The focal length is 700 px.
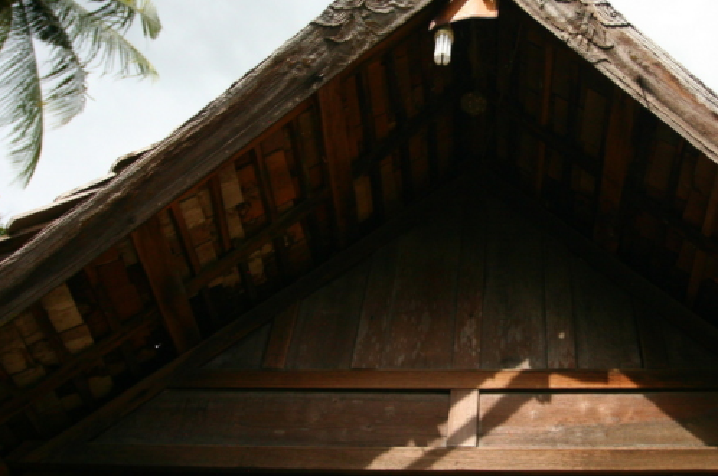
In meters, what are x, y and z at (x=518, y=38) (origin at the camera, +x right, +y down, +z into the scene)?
(0.84, -1.05, 3.57)

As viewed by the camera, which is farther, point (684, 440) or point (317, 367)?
point (317, 367)

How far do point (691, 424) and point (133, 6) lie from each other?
12374 mm

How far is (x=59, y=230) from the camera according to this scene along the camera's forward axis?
9.55 ft

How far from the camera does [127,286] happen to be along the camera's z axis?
346cm

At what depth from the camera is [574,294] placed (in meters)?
3.73

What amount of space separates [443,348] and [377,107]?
1.33m

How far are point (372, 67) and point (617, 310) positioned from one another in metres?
1.83

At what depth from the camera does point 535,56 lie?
3.54m

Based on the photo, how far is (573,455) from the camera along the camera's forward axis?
118 inches

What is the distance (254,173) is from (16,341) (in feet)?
4.01

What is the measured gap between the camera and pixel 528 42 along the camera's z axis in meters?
3.52

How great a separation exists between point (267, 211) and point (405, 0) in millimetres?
1295

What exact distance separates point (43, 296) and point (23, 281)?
90 millimetres

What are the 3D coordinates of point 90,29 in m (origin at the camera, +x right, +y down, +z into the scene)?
(-4.48, -3.58, 13.07)

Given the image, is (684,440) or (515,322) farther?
(515,322)

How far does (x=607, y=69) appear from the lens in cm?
280

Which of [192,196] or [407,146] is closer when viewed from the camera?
[192,196]

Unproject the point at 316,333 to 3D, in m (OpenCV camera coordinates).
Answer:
(-0.21, 0.52, 3.86)

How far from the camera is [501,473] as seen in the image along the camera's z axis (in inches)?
119

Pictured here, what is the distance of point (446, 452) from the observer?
3128 millimetres
